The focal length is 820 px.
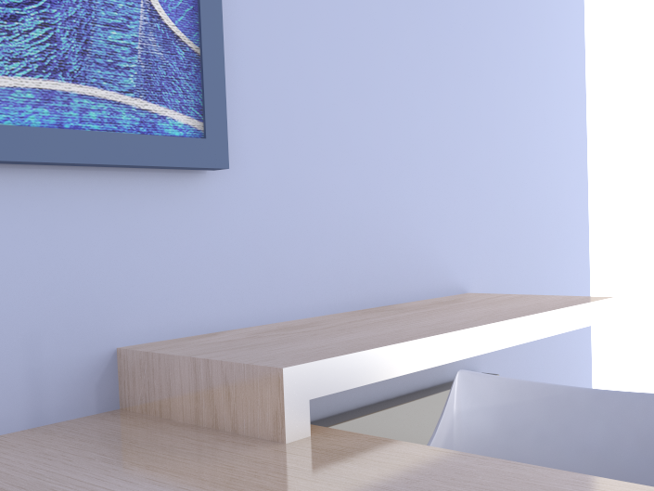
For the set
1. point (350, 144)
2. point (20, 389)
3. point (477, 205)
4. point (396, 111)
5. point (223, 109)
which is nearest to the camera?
point (20, 389)

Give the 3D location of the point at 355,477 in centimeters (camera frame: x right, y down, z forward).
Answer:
(4, 32, 112)

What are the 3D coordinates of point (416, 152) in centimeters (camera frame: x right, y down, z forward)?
(26, -27, 238)

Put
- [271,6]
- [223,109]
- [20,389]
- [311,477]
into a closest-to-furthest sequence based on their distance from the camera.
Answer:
[311,477] → [20,389] → [223,109] → [271,6]

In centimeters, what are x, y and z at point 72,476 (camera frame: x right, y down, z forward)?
(-37, 33, 116)

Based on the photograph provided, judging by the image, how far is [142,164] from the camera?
1.58 meters

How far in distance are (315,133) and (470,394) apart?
840mm

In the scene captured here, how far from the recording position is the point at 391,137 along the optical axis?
2292mm

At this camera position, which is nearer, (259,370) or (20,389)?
(259,370)

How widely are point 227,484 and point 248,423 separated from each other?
0.86 feet

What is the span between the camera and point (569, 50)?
312 centimetres

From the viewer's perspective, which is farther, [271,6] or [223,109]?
[271,6]

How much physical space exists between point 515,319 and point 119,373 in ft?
2.88

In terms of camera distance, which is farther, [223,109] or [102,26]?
[223,109]

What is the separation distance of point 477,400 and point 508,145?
1467 millimetres

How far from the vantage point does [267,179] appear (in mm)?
1928

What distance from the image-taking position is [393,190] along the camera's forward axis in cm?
230

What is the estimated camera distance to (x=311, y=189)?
2.04m

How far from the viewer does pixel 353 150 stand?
7.12 ft

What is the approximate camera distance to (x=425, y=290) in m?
2.40

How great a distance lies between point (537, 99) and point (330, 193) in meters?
1.17

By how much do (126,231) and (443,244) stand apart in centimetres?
113

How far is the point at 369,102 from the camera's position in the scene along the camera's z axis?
2221mm
